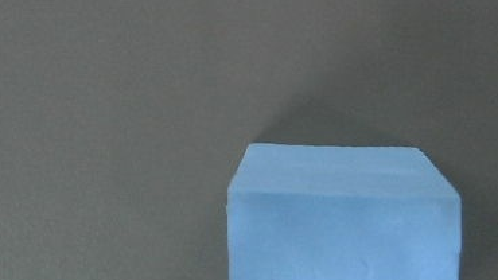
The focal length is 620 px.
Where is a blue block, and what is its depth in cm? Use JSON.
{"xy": [346, 234], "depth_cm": 13.8}
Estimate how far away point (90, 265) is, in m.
0.217
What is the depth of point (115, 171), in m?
0.212
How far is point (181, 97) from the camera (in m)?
0.207
